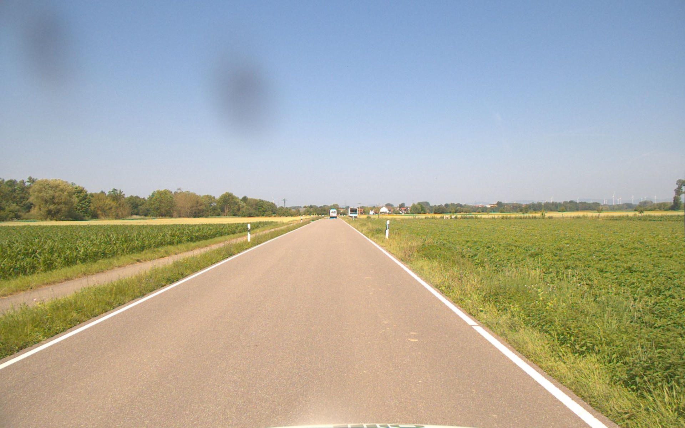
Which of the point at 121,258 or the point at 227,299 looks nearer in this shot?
the point at 227,299

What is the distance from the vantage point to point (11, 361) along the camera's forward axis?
250 inches

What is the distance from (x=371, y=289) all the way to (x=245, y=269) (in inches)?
214

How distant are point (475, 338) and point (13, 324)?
611 cm

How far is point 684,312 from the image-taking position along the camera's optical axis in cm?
882

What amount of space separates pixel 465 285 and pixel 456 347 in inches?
163

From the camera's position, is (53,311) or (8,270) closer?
(53,311)

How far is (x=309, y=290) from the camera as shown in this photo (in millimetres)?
11164

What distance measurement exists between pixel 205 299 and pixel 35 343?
3.43 meters

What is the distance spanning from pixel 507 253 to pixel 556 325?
1358 centimetres

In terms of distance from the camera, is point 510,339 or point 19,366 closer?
point 19,366

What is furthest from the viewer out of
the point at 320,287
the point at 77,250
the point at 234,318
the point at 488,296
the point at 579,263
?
the point at 77,250

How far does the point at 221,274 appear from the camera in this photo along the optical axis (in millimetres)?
14760

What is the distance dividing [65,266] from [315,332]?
1526 cm

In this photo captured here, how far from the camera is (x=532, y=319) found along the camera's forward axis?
7.44 meters

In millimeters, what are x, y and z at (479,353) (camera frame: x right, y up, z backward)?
(1452, -1509, -6359)

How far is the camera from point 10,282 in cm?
1469

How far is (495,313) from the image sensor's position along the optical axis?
8305mm

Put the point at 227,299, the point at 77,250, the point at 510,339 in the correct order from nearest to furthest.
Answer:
the point at 510,339, the point at 227,299, the point at 77,250

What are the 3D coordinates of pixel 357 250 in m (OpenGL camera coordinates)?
(0.38, -1.47, -22.28)

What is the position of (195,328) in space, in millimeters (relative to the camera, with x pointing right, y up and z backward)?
(-2068, -1526, -7812)

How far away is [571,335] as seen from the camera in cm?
635

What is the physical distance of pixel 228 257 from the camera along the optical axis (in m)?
20.5
